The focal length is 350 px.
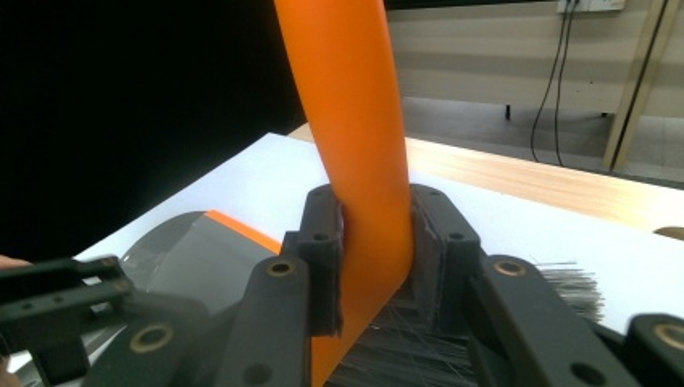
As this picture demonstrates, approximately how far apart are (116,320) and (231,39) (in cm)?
89.7

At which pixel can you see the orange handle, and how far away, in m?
(355, 162), 0.087 m

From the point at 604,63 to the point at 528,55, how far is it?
22.7 cm

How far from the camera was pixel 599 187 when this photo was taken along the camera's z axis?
1.254ft

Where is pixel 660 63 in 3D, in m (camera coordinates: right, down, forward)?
(0.963, -0.389, 1.053)

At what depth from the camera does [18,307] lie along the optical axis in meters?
0.14

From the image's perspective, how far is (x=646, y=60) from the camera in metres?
1.06

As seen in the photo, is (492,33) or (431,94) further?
(431,94)

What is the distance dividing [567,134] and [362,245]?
1745 millimetres

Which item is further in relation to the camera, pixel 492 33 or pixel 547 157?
pixel 547 157

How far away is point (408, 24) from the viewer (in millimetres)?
1425

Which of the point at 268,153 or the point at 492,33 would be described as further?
the point at 492,33

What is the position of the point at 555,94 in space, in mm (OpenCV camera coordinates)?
(775, -356, 1259)

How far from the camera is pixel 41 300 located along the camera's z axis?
147 mm

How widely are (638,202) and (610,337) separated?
39.0cm

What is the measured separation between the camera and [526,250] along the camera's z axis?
1.018ft

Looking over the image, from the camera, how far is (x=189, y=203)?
48.1 centimetres

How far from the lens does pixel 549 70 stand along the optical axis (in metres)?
1.22
